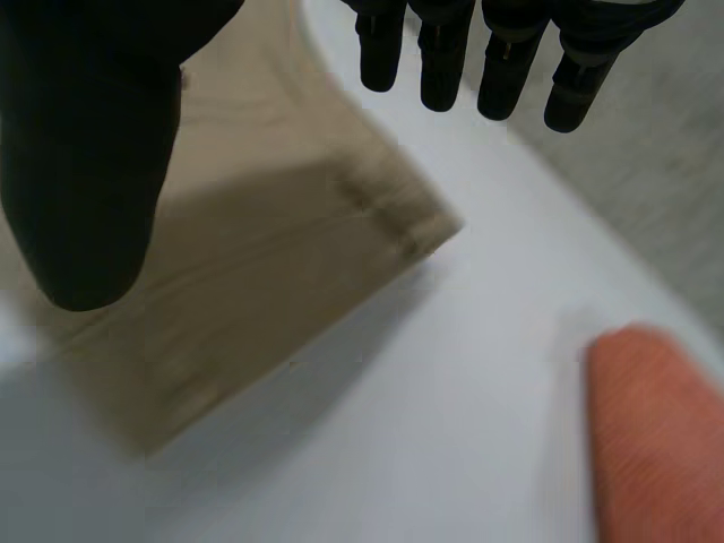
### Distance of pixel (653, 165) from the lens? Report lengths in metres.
Pixel (653, 165) appears at a camera distance of 0.548 m.

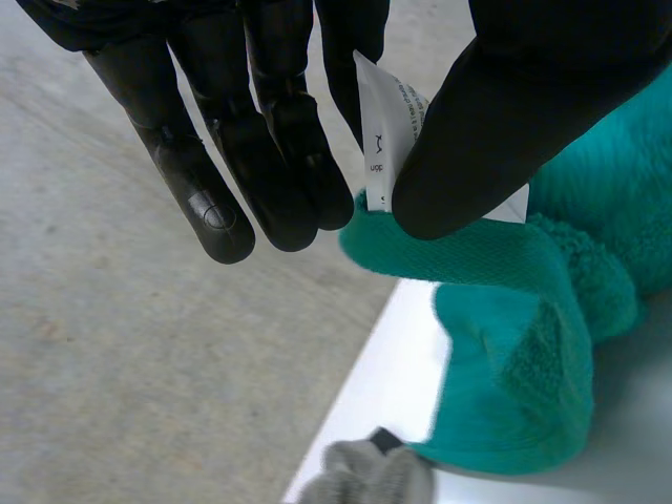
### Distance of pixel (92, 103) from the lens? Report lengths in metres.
Pixel (92, 103) appears at a camera distance of 0.634 m.

